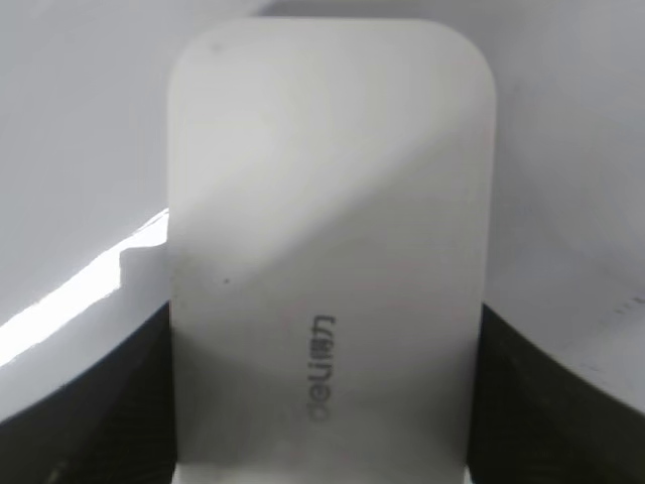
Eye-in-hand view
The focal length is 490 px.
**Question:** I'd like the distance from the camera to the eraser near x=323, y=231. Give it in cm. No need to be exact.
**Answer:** 9

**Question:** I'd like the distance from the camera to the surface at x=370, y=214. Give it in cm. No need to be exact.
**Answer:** 9

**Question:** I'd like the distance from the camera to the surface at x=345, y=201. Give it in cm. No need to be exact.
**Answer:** 9

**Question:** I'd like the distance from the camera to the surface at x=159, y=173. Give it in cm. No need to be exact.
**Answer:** 13

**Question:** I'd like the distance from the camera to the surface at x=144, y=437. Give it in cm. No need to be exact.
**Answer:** 8

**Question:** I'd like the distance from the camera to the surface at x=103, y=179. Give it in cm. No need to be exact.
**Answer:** 14

